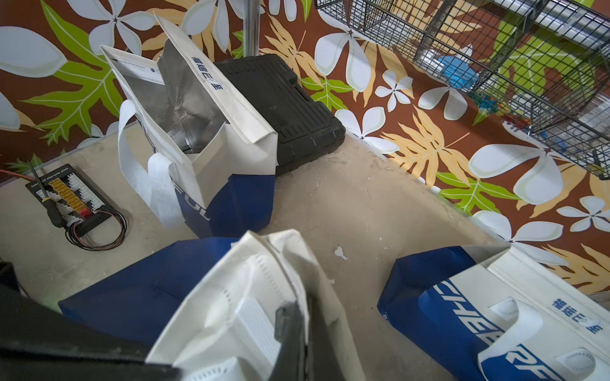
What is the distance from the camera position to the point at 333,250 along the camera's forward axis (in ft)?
1.524

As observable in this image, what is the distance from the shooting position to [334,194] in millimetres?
541

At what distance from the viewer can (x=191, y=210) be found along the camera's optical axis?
29.4 centimetres

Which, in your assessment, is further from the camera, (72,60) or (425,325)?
(72,60)

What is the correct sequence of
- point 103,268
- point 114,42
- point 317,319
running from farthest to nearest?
point 114,42
point 103,268
point 317,319

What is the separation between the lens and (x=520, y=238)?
0.585 m

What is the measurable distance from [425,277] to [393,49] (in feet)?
1.494

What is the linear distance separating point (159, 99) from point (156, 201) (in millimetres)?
133

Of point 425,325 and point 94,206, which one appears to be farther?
point 94,206

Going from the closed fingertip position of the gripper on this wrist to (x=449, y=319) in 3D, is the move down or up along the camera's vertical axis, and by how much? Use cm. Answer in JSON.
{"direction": "down", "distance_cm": 11.9}

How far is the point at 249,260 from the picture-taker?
3.78 inches

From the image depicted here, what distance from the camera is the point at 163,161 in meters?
0.228

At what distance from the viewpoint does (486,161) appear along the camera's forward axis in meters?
0.530

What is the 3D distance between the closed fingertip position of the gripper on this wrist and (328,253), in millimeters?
375

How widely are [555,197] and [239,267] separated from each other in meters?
0.722

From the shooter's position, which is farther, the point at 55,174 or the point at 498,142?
the point at 498,142

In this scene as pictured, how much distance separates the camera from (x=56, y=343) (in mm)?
77

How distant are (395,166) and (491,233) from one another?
1.028ft

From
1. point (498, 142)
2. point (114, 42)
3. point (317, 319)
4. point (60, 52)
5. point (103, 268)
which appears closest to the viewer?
point (317, 319)

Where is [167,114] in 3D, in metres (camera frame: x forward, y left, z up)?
(0.322, 0.204, 0.106)

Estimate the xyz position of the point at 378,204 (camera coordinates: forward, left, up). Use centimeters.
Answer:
(55.3, -19.3, -3.6)

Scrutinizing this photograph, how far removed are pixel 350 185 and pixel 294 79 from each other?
0.343m

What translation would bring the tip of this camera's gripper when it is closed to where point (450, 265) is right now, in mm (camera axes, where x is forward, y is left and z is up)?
(229, -222, -57)

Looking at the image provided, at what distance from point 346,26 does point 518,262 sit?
0.570 m

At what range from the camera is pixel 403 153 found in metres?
0.645

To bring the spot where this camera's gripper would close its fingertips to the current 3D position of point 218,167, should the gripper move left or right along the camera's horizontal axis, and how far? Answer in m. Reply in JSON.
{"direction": "left", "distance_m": 0.096}

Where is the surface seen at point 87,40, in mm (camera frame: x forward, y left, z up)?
(408, 413, 267)
